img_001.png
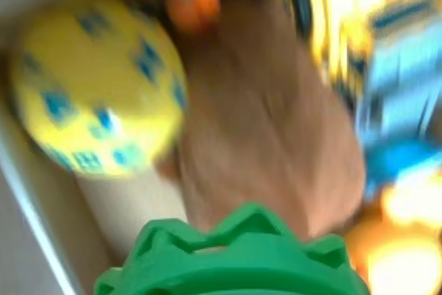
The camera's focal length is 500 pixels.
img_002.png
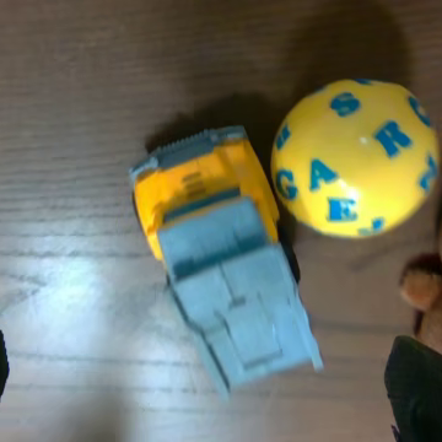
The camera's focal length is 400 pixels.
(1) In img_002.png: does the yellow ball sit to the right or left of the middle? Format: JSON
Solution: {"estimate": "right"}
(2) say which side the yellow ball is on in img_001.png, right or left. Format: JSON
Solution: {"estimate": "left"}
